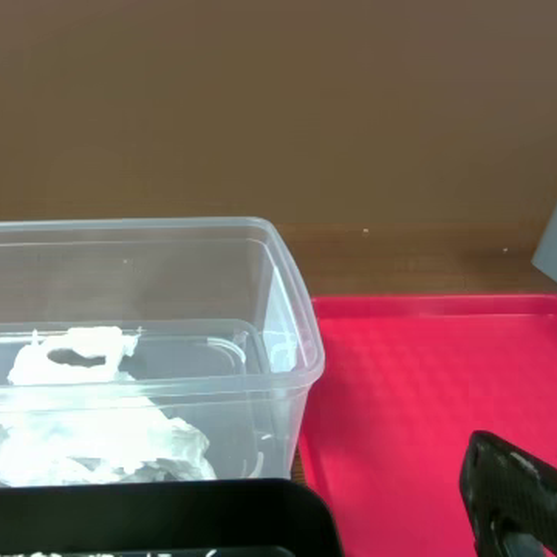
**Am I, at my fingertips, closer than 60 cm to the red tray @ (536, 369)?**
yes

